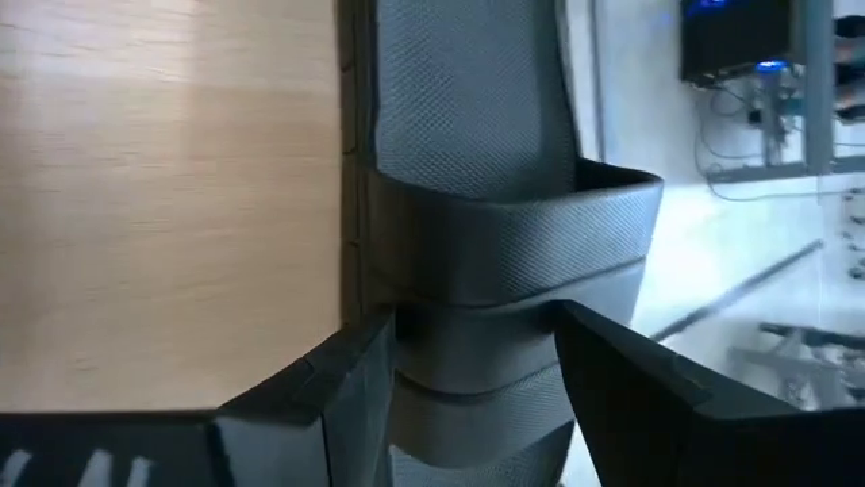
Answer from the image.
i need the depth for the spot at pixel (472, 318)
Tell me briefly.
About 9.4 cm from the camera.

To aim straight at the spot at pixel (472, 318), how far up or down in the gripper's frame should the gripper travel? Tell me briefly.
Target offset 0.8 cm up.

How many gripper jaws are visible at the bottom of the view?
Two gripper jaws.

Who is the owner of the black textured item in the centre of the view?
The photo does not show who owns the black textured item.

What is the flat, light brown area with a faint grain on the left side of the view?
It appears to be a wooden or wood-effect surface.

